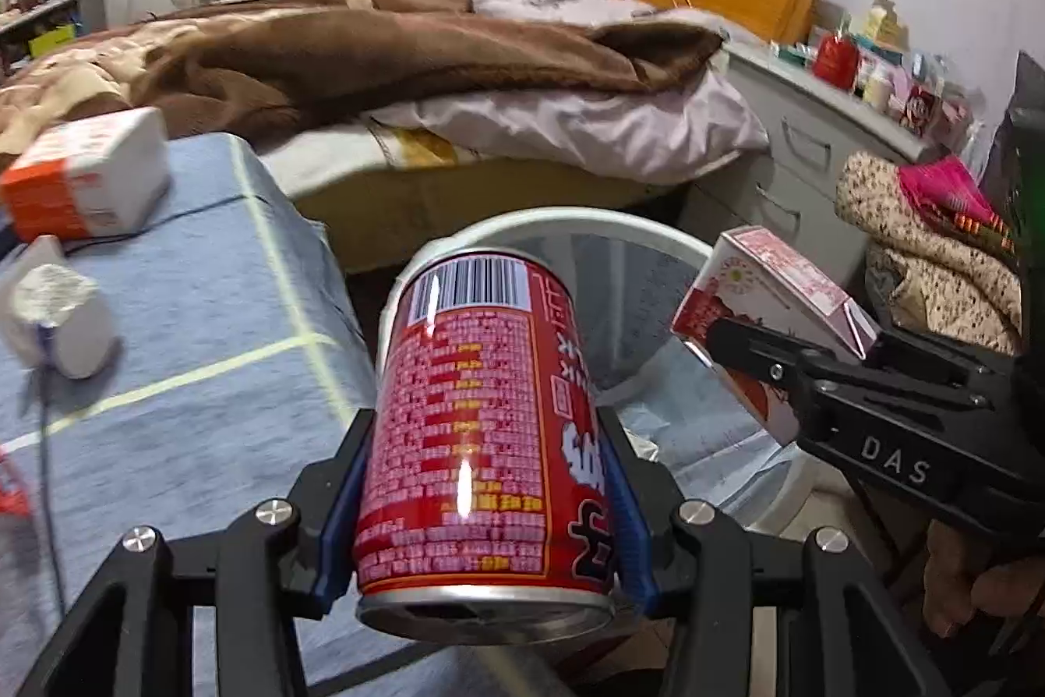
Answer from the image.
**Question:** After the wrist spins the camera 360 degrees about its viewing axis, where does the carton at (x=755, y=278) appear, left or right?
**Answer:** Right

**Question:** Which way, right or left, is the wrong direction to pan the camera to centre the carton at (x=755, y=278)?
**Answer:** Left

